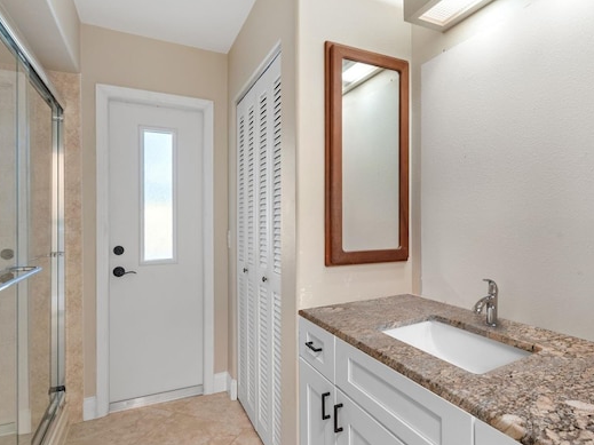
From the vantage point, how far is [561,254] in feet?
3.61

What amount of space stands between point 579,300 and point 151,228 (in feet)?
7.97

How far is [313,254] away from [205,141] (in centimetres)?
156

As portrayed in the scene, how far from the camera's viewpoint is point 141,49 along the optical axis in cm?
246

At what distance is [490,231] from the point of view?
4.37ft

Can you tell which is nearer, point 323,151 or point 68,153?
point 323,151

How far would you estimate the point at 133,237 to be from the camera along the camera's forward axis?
2480 millimetres

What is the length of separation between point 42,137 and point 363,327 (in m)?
1.96

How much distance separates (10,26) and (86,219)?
1.19 m

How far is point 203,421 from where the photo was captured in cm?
226

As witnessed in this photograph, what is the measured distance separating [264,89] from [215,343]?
1.86m

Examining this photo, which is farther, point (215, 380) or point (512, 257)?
point (215, 380)

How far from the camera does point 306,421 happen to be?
4.65 ft

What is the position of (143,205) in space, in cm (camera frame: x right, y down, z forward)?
(-107, -12, 251)

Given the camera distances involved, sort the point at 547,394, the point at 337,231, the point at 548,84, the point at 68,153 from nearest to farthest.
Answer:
the point at 547,394
the point at 548,84
the point at 337,231
the point at 68,153

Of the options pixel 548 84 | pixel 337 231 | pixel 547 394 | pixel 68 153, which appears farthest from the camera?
pixel 68 153

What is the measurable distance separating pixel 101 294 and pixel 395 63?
2.25 m

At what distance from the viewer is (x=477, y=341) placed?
1166 mm

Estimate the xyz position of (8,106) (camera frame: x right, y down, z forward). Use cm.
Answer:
(-119, -48, 150)

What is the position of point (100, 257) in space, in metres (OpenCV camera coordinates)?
(-1.28, 0.23, 2.34)

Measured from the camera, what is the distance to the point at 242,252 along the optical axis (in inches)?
93.8

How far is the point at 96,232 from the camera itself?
234cm

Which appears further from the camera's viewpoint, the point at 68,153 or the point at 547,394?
the point at 68,153
